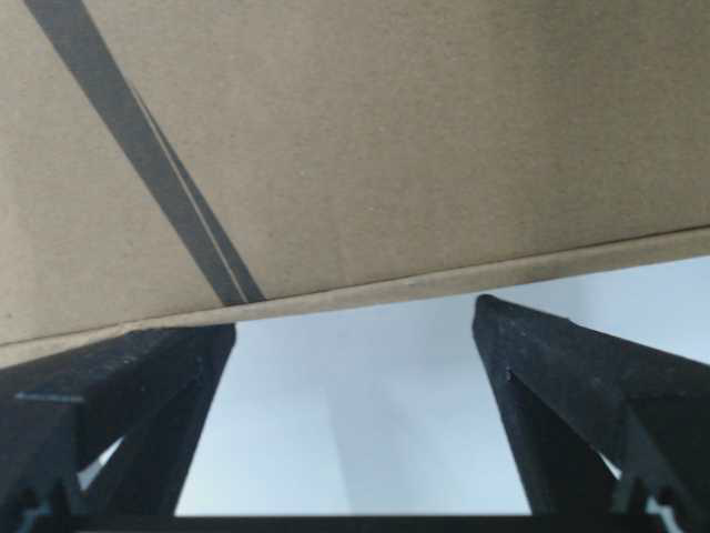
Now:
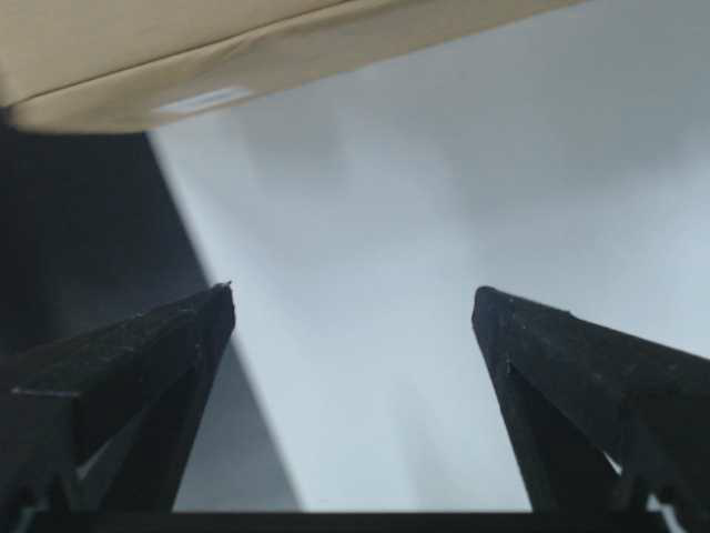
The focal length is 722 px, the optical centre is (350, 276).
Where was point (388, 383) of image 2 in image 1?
[285, 506]
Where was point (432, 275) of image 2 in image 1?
[337, 416]
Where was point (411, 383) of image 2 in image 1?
[307, 508]
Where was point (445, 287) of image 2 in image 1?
[349, 428]
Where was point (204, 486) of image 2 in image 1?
out of view
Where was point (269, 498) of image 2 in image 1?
out of view
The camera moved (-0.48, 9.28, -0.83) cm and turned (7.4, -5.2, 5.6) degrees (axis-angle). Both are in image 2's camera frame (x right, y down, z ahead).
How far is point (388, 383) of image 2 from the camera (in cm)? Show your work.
Match in image 1: (285, 506)
Lens distortion: small
Without the rotation = (285, 506) rotated by (-7.4, 5.2, -5.6) degrees = (378, 615)
Parallax in y = 615 - 383 = 232 px
Pixels from centre = 615 - 276 = 339 px
Depth = (focal length * move down - pixels from centre * move ahead) / parallax = (722 * 9.28 - 339 * (-0.83)) / 232 = (6700.16 - (-281.37)) / 232 = 6981.53 / 232 = 30.1 cm
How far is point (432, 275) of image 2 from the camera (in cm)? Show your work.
Match in image 1: (337, 416)
Lens distortion: small
Without the rotation = (337, 416) rotated by (-7.4, 5.2, -5.6) degrees = (422, 514)
Parallax in y = 514 - 275 = 239 px
Pixels from centre = 514 - 276 = 238 px
Depth = (focal length * move down - pixels from centre * move ahead) / parallax = (722 * 9.28 - 238 * (-0.83)) / 239 = (6700.16 - (-197.54)) / 239 = 6897.7 / 239 = 28.9 cm
